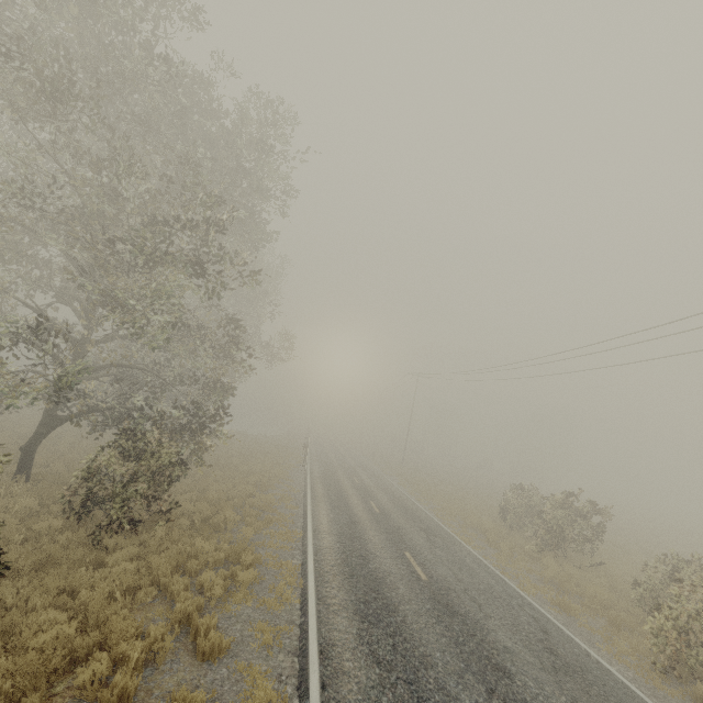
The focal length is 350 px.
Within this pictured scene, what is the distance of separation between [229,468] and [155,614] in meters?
14.0

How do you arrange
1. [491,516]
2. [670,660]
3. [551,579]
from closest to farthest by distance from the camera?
[670,660] < [551,579] < [491,516]

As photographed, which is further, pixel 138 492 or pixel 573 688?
pixel 138 492

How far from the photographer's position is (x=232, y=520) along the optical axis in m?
12.6

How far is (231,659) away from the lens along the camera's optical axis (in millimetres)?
6477

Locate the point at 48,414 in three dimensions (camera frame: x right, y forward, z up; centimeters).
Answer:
(-1114, 1294, -232)

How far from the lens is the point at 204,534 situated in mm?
11023

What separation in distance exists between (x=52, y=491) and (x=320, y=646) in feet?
34.1

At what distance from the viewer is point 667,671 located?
8695mm

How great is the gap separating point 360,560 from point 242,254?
10815 mm

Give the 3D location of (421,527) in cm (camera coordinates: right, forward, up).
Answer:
(339, 1709, -857)

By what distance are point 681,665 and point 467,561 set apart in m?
6.11

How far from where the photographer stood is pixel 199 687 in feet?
18.8

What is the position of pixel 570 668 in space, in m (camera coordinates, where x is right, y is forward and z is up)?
(4.96, 7.95, -7.17)

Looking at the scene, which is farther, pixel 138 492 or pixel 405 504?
pixel 405 504

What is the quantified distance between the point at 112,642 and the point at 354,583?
590 cm

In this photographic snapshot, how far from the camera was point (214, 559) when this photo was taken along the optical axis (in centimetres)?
976

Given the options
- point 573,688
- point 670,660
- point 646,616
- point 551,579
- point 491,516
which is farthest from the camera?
point 491,516

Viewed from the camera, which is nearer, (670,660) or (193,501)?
(670,660)

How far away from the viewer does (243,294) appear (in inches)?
1006

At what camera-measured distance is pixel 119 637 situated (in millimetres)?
6090

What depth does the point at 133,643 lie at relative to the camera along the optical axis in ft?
19.4
